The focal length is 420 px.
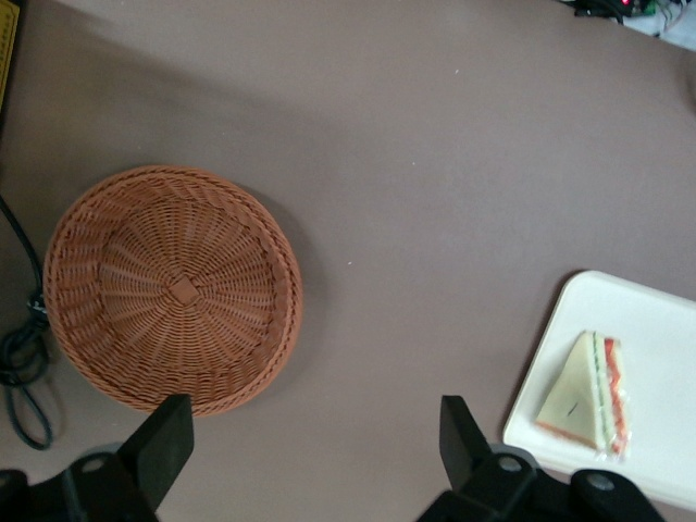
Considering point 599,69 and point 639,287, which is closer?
point 599,69

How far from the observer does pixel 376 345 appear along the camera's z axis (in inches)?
21.29

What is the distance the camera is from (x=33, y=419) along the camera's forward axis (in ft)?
1.84

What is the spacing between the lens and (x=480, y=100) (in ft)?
1.61

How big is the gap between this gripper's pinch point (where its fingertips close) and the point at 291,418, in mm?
428

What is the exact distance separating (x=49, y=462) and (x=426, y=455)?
1.684 ft

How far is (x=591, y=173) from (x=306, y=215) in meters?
0.35

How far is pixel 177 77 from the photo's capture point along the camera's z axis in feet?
1.59

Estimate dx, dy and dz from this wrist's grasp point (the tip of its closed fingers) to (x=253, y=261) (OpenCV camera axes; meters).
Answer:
(-0.104, -0.058, 0.340)

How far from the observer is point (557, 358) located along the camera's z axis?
541 mm

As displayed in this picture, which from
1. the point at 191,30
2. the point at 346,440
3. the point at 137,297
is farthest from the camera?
the point at 346,440

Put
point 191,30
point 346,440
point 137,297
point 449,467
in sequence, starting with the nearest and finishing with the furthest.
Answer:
point 449,467
point 191,30
point 137,297
point 346,440

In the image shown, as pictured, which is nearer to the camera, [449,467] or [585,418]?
[449,467]

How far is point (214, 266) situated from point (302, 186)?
14.3 cm

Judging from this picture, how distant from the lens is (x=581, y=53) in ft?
1.58

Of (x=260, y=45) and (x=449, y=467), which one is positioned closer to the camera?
(x=449, y=467)

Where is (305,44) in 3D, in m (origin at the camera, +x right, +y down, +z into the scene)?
(-0.052, -0.255, 0.480)

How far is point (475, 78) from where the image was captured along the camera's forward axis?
48.6 centimetres

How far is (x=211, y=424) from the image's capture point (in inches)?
22.10

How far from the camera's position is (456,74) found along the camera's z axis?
0.48 metres

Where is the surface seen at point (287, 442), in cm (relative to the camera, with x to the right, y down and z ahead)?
(-8.5, 23.6, 56.5)

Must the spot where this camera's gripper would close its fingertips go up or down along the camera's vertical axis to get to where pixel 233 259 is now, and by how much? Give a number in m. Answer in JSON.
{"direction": "up", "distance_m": 0.061}

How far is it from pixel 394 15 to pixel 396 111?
10.4cm

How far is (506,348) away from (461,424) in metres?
0.45

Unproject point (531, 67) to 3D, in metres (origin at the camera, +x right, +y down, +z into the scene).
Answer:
(0.208, -0.229, 0.483)

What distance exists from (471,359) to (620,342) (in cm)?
19.2

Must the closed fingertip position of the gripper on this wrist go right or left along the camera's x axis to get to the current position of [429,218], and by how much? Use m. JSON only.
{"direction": "right", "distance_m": 0.107}
